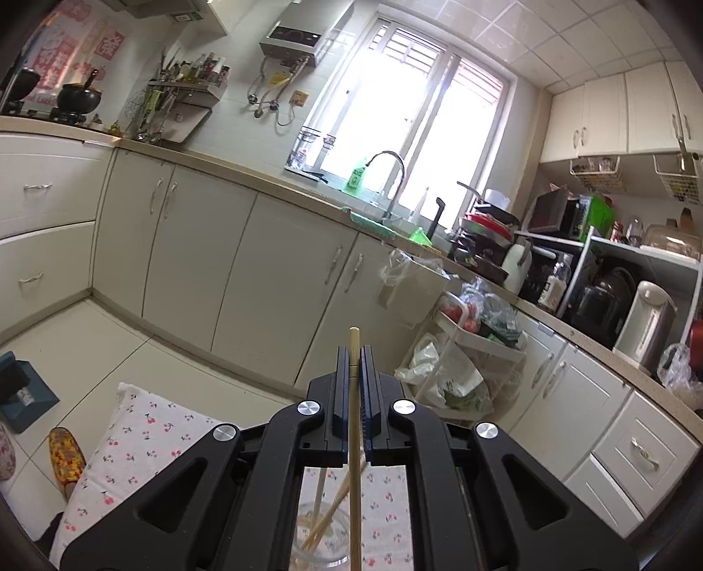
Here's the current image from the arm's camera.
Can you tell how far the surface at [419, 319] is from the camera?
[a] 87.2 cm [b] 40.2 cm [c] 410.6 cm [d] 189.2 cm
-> a
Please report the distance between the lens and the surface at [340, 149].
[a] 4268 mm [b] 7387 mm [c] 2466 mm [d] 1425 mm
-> d
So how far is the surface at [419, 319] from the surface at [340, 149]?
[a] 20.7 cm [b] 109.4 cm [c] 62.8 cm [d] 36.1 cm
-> b
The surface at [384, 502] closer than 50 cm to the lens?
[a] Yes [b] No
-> a
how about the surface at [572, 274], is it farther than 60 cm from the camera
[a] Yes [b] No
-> a
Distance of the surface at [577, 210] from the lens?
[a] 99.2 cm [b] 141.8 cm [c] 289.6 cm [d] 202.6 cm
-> a
